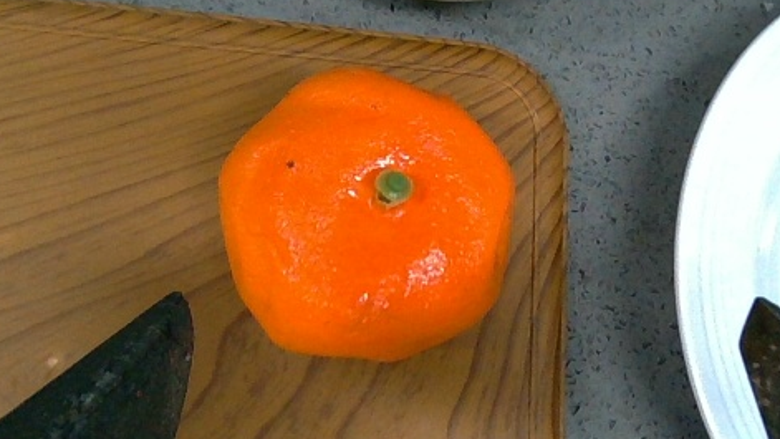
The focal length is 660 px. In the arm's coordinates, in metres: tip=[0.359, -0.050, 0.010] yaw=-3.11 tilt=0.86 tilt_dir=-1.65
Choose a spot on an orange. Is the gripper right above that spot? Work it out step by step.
Orange: at (366, 216)
Spot straight below the gripper: (413, 353)
Offset right in the picture ~ -0.012 m
Offset up in the picture ~ 0.026 m
Picture right, in the arm's axes = (cos(yaw), sin(yaw)) = (cos(-3.11), sin(-3.11)) = (-1.000, -0.032)
Picture up, in the arm's axes = (-sin(yaw), cos(yaw)) = (0.032, -1.000)
Move = offset right * picture right + offset up * picture up = -0.012 * (-1.000, -0.032) + 0.026 * (0.032, -1.000) = (0.013, -0.026) m
New position = tip + move = (0.359, -0.050) + (0.013, -0.026) = (0.372, -0.076) m
Length of the move = sqrt(0.013**2 + (-0.026)**2) = 0.029 m
Lined up (within 0.02 m)? 0.029 >= 0.02, so no
